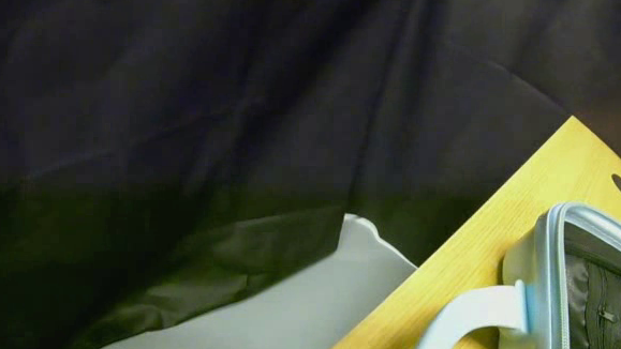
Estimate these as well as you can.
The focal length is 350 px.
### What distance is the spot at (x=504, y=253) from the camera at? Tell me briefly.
21.2 centimeters, roughly.

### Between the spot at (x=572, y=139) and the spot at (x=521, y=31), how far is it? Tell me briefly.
That's roughly 25.3 centimeters.

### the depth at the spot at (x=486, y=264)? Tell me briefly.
The spot at (x=486, y=264) sits about 20.0 centimeters away.

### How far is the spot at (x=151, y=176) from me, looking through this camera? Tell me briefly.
Maybe 45.8 centimeters.

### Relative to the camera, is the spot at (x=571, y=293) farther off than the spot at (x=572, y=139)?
no

